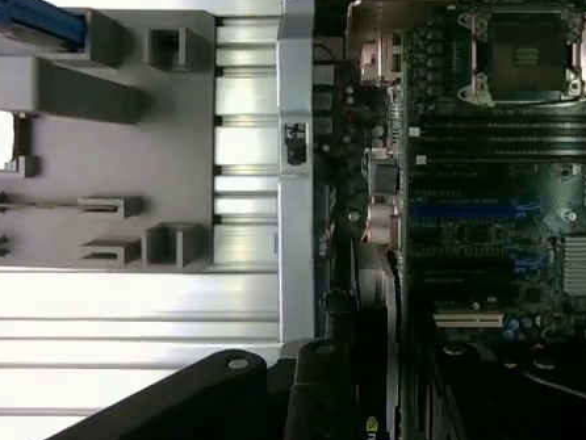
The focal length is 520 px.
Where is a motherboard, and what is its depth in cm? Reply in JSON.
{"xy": [556, 150], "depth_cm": 39.0}
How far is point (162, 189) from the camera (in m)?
0.411
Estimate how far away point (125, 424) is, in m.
0.079
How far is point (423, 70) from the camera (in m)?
0.390
